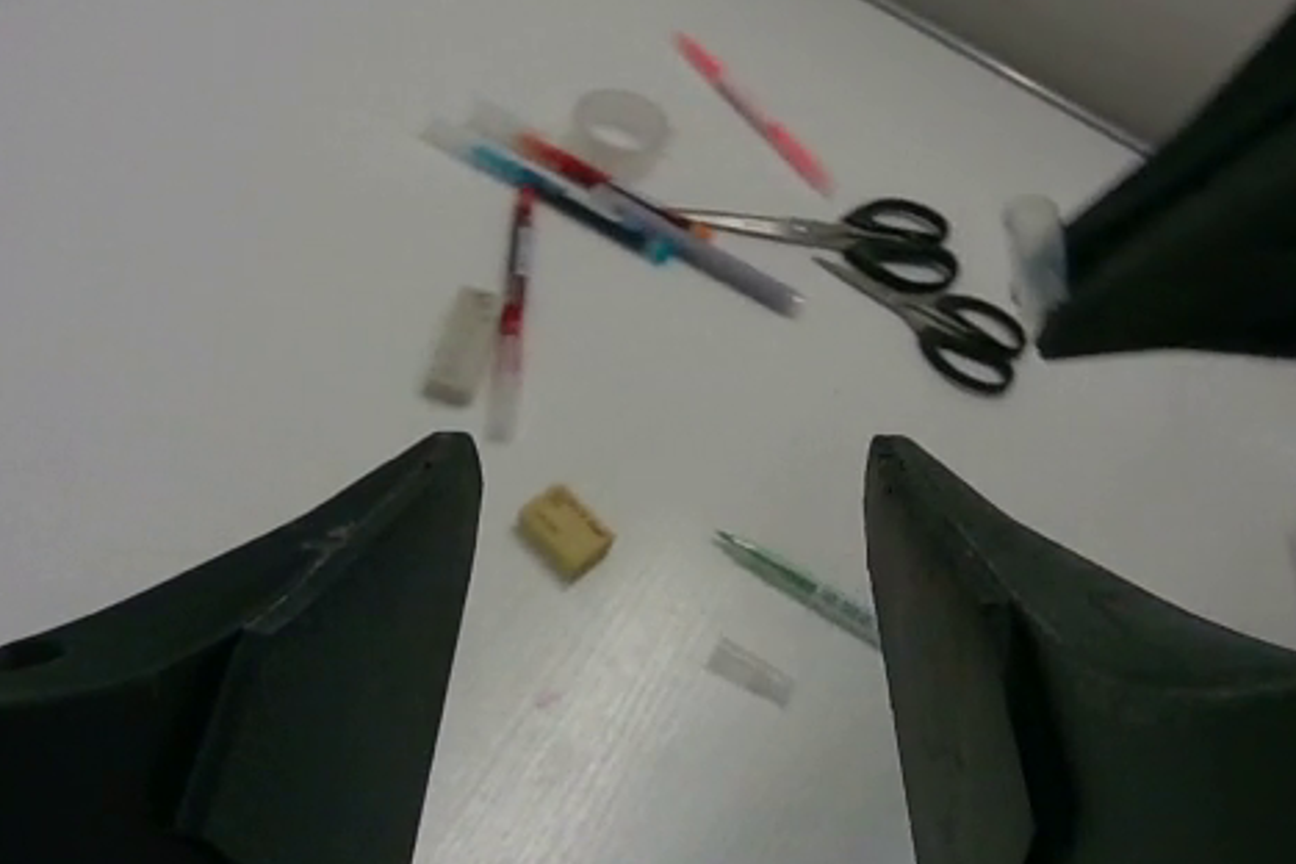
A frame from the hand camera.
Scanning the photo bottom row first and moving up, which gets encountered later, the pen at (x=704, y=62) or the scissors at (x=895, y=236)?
The pen.
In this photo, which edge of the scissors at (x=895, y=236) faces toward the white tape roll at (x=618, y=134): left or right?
Left.
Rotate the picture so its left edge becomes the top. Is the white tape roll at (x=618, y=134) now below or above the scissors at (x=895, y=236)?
Above.
